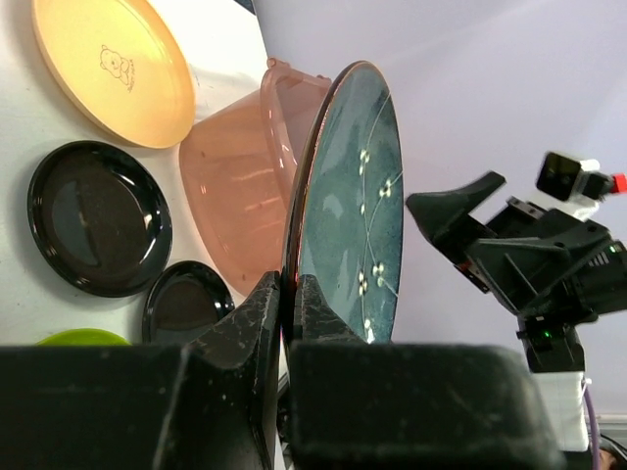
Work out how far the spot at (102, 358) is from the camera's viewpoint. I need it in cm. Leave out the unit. 3.4
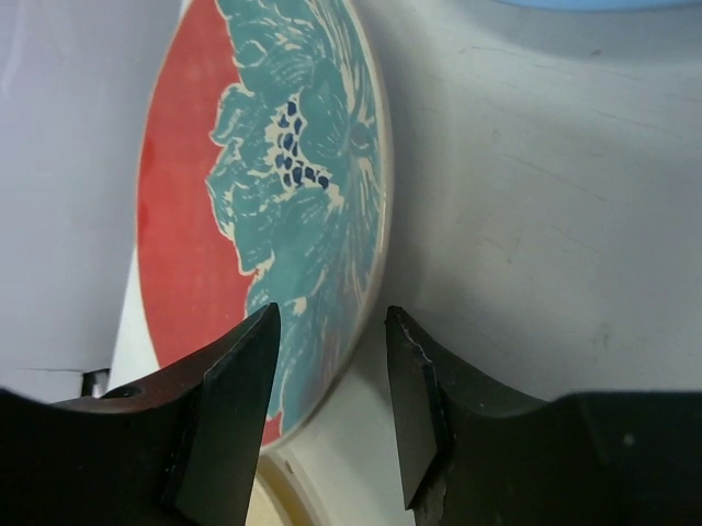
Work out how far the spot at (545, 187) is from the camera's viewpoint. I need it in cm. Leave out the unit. 11.1
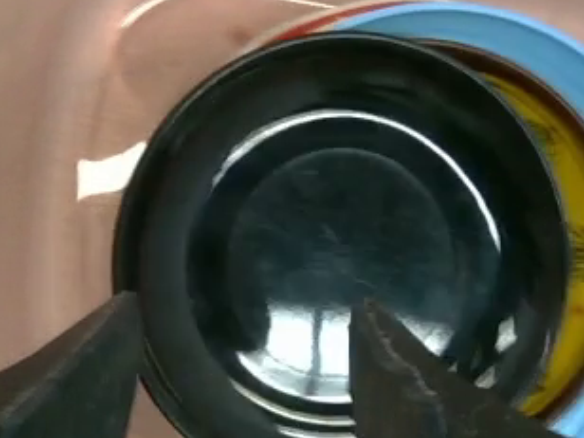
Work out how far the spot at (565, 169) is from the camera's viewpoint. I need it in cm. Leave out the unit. 28.4
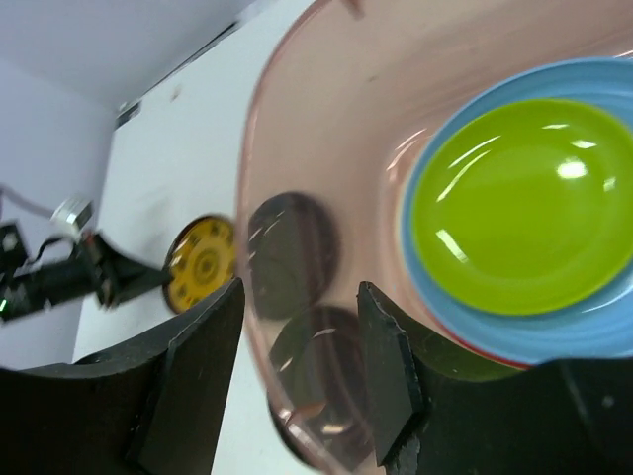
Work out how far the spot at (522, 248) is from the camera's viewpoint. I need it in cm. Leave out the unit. 25.4
